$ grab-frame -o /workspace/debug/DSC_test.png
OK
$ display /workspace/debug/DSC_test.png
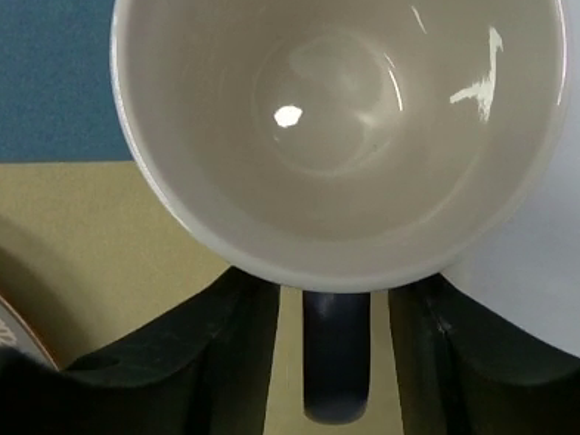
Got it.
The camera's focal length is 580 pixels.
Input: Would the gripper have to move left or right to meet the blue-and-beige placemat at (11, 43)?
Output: The blue-and-beige placemat at (11, 43)? left.
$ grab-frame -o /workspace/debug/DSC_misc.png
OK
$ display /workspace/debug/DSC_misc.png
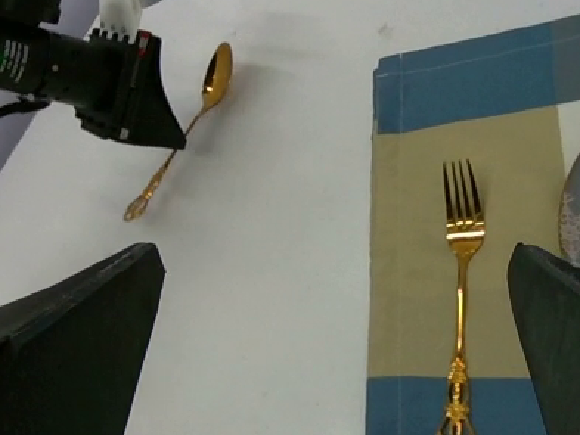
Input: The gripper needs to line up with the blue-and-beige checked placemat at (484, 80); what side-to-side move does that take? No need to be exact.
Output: My estimate is 121 mm to the right.
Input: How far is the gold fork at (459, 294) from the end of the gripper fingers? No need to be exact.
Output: The fingertips are 271 mm from the gold fork at (459, 294).
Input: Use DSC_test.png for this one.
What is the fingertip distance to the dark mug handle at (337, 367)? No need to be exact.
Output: My estimate: 36 mm.
